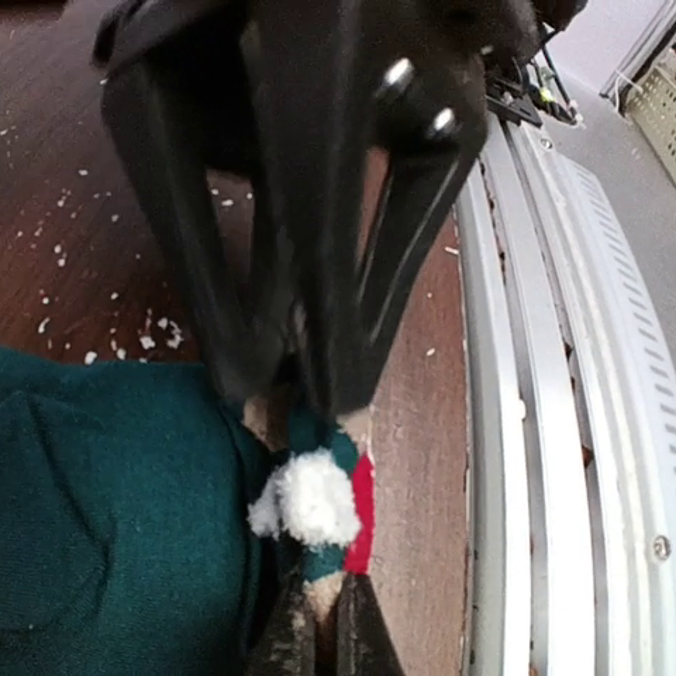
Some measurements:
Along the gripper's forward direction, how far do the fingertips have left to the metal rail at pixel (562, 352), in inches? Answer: approximately 4.1in
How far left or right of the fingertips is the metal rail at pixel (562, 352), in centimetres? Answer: 9.9cm right
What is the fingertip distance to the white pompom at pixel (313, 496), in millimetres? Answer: approximately 27mm
